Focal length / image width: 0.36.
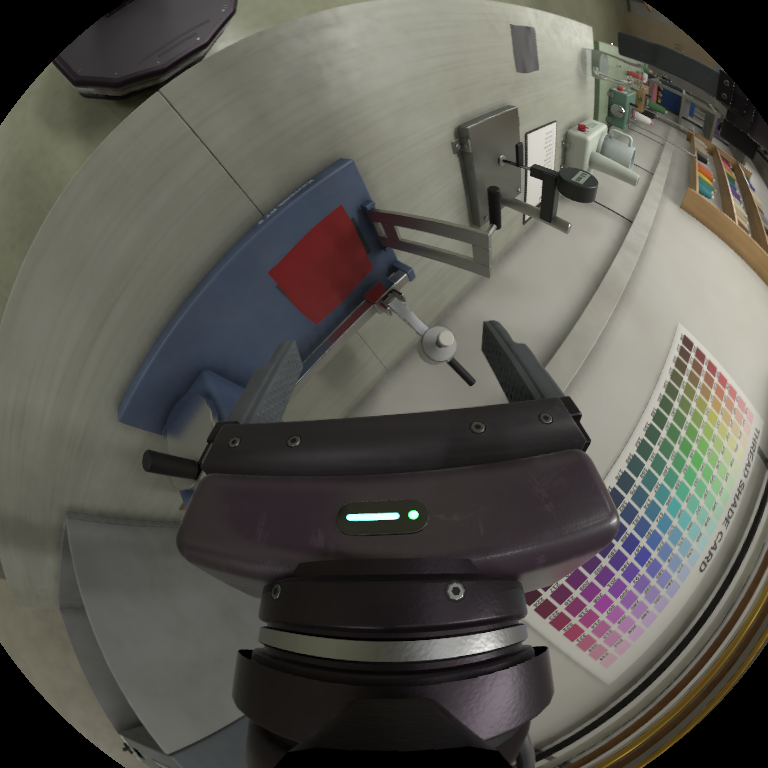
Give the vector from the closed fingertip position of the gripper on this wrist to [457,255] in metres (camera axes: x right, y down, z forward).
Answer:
(0.088, -0.135, 0.150)

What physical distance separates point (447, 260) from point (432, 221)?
64 millimetres

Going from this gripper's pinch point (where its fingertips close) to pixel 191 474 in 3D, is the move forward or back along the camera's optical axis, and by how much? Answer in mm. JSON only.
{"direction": "forward", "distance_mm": 68}

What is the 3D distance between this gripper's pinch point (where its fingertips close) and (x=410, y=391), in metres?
0.531

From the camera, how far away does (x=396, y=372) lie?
0.718 metres

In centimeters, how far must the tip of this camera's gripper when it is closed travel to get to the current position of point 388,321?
43.8

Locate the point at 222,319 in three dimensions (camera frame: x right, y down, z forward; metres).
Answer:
(-0.199, -0.079, 0.298)

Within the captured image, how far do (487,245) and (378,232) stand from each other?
0.170 metres

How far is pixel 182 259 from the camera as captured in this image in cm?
23.7

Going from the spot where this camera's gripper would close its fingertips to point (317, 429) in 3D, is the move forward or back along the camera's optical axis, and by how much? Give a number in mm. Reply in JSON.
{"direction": "back", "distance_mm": 85}

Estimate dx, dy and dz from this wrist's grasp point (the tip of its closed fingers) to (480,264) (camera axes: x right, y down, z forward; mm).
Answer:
(112, -119, 136)

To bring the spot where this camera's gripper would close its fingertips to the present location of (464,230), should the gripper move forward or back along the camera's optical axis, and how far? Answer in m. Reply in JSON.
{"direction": "forward", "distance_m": 0.101}

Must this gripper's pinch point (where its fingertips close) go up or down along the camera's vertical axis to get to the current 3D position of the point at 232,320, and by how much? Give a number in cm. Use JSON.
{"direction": "up", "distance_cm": 5.6}

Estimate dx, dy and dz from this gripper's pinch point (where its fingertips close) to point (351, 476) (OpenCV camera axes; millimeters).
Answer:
(-11, 46, -98)

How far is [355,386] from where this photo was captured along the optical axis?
2.169 ft

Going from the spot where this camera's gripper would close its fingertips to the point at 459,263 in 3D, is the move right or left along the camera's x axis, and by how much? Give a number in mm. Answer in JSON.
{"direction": "right", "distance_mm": 92}

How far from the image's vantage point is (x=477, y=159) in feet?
1.264

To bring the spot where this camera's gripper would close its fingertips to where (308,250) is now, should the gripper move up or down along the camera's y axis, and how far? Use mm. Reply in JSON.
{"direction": "up", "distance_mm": 147}

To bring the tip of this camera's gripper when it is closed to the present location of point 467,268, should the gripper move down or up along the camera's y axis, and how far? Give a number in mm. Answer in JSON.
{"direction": "up", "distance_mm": 122}
